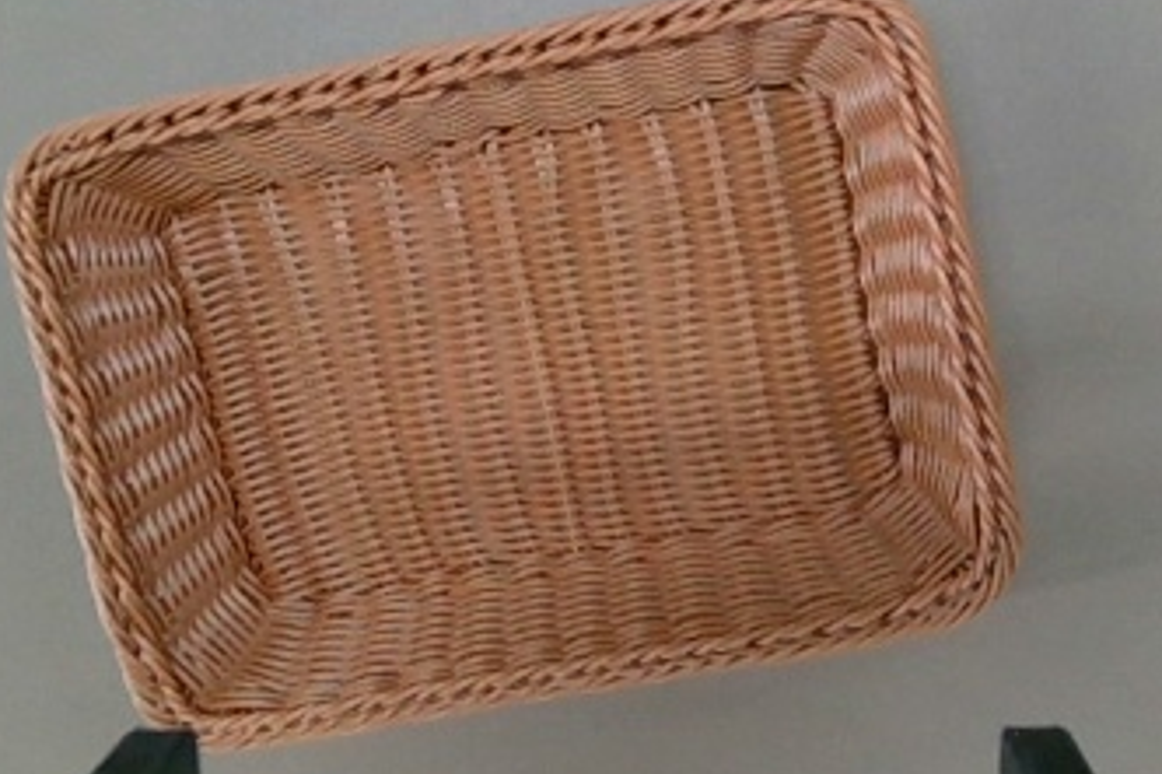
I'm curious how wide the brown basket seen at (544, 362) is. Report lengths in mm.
Something like 239 mm.
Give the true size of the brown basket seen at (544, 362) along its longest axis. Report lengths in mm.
339 mm, roughly.
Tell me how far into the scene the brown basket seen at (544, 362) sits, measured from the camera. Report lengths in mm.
Roughly 547 mm from the viewpoint.
